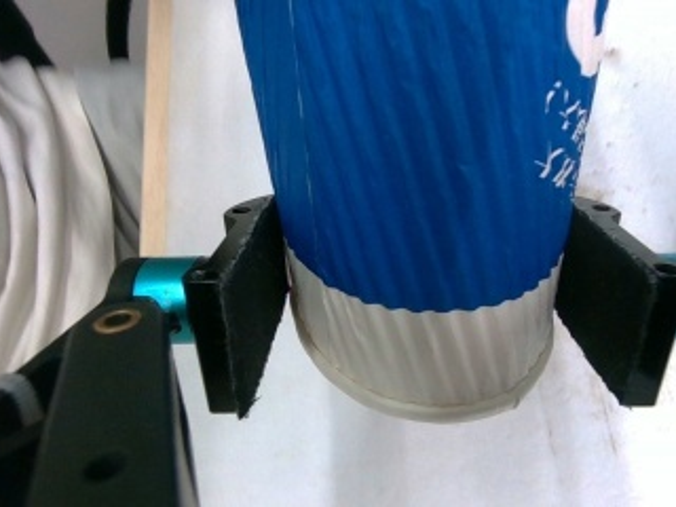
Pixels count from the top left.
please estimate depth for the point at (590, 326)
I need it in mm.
Roughly 89 mm.
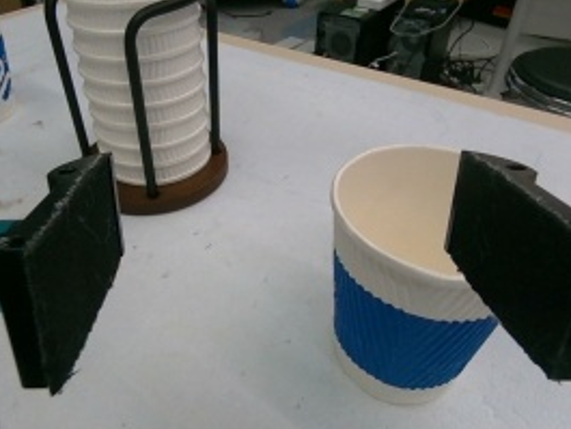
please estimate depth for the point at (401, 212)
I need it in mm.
Roughly 214 mm.
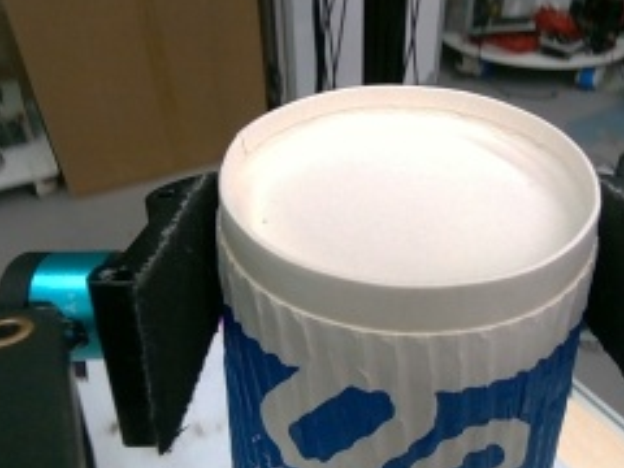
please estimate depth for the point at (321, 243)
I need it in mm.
Roughly 79 mm.
